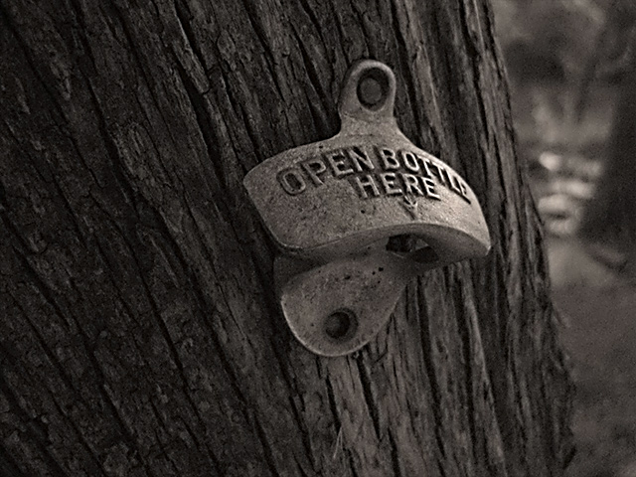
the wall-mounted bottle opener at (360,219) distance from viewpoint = 12.6 in
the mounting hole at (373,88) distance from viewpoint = 13.8 in
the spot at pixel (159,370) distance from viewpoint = 13.7 in
